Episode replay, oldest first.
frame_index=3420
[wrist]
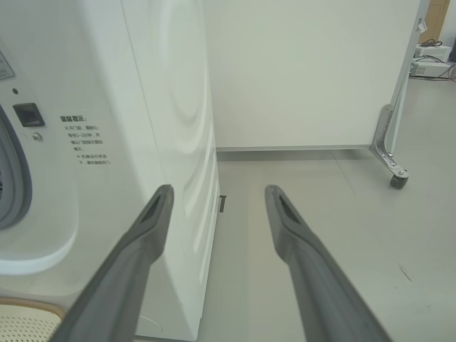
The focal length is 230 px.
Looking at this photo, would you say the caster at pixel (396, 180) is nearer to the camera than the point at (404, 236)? No.
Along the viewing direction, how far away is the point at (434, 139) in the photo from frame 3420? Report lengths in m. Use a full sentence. Looking through the camera, the point at (434, 139) in the photo from frame 3420 is about 1.123 m away.
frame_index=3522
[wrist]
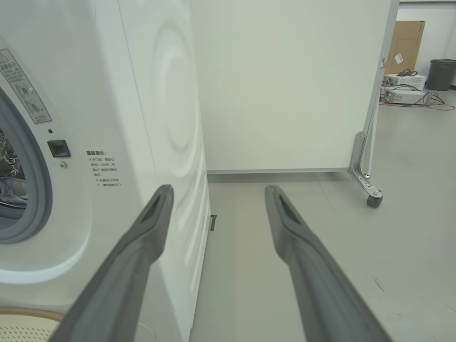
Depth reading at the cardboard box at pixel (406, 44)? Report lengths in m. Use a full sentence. The camera sees the cardboard box at pixel (406, 44) at a depth of 2.922 m.
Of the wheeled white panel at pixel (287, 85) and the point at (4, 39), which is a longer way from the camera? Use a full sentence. Comparing how far the wheeled white panel at pixel (287, 85) and the point at (4, 39) are from the camera, the farther is the wheeled white panel at pixel (287, 85).
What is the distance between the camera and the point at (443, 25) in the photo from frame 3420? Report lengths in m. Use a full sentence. In camera coordinates, the point at (443, 25) in the photo from frame 3420 has a depth of 2.760 m.
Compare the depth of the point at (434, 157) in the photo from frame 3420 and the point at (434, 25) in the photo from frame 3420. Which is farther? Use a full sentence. Between the point at (434, 157) in the photo from frame 3420 and the point at (434, 25) in the photo from frame 3420, the object deeper in the scene is the point at (434, 25) in the photo from frame 3420.
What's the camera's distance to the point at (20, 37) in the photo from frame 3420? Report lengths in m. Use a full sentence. From the look of it, the point at (20, 37) in the photo from frame 3420 is 0.149 m from the camera.
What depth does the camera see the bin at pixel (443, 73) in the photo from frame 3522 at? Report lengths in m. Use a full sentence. Measured from the camera, the bin at pixel (443, 73) in the photo from frame 3522 is 2.778 m away.
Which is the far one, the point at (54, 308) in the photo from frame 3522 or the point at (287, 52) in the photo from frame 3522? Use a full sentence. Looking at the point at (54, 308) in the photo from frame 3522 and the point at (287, 52) in the photo from frame 3522, the one further back is the point at (287, 52) in the photo from frame 3522.
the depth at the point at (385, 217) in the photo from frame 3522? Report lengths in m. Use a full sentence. The point at (385, 217) in the photo from frame 3522 appears at a camera distance of 0.837 m.
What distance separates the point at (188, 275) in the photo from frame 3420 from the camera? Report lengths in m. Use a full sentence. From the lens, the point at (188, 275) in the photo from frame 3420 is about 0.370 m away.
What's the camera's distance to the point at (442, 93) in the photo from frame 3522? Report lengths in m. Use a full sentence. The camera is separated from the point at (442, 93) in the photo from frame 3522 by 2.703 m.
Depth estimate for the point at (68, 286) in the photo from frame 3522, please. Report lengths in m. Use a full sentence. The camera is separated from the point at (68, 286) in the photo from frame 3522 by 0.356 m.
